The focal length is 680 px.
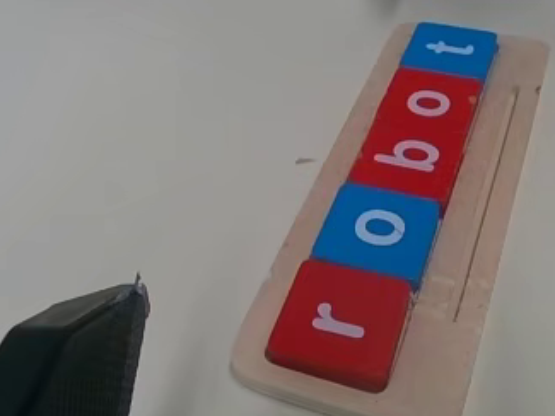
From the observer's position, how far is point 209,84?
259 mm

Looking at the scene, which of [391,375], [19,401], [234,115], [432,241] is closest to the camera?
[19,401]

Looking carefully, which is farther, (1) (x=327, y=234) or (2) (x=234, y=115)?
(2) (x=234, y=115)

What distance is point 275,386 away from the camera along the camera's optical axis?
0.163 metres

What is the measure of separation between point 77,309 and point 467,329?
10.8cm

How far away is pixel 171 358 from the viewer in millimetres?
176

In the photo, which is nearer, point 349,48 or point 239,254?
point 239,254

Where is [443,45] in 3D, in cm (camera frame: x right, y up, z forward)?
(6.1, 5.9, 24.5)

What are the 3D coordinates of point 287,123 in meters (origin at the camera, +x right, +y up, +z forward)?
(0.004, 0.029, 0.239)

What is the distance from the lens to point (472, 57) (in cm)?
23.9

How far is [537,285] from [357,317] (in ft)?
0.175

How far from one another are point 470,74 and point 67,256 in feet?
0.479

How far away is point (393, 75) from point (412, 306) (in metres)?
0.096

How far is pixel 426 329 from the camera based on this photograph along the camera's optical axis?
16.8 cm

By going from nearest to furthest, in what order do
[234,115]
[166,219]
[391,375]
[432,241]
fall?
[391,375], [432,241], [166,219], [234,115]

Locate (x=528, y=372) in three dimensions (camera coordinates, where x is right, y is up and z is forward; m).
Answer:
(0.062, -0.041, 0.161)

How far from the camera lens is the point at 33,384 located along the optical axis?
0.070 metres

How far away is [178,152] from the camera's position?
0.767ft

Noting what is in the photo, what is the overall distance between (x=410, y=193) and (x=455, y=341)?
0.048m

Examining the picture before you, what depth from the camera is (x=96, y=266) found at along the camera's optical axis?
201 millimetres

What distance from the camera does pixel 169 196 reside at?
0.718 feet

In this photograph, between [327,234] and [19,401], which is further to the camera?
[327,234]

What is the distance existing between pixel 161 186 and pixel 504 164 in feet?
0.360
